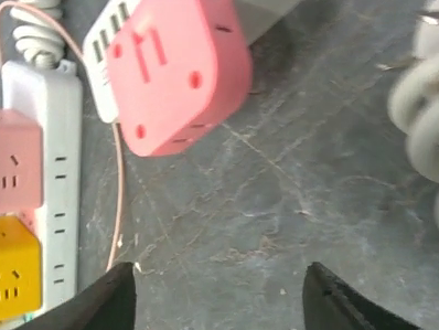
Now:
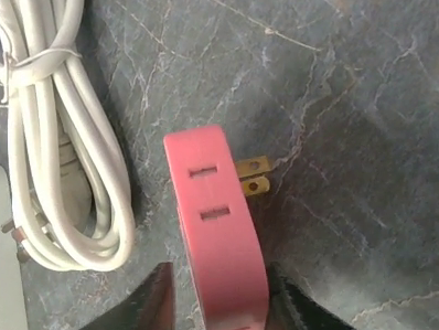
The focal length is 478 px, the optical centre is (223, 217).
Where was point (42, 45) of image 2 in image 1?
out of view
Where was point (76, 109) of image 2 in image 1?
out of view
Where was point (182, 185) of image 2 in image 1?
out of view
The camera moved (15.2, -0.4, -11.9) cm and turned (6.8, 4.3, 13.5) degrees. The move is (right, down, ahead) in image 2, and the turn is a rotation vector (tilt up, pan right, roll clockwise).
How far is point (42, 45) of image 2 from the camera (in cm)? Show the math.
Same point in image 1: out of view, so can't triangulate
Estimated depth ≈ 19.5 cm
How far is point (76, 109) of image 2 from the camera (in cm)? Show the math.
Same point in image 1: out of view, so can't triangulate
Estimated depth ≈ 19.9 cm
